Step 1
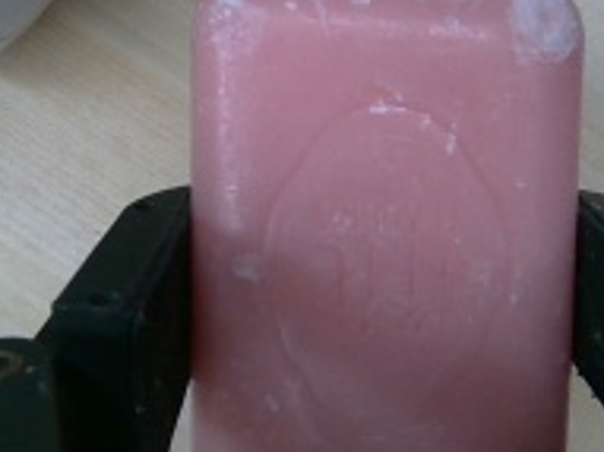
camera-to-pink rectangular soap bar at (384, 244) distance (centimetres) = 8.5
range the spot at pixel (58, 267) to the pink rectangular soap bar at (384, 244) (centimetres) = 11.7
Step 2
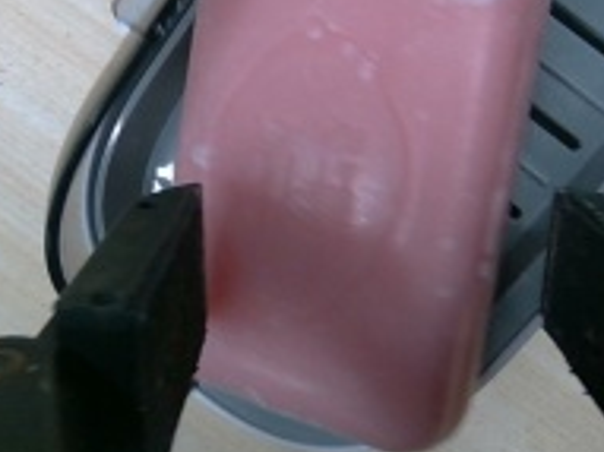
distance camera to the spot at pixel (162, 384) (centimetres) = 7.9
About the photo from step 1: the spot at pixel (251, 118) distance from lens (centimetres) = 8.4
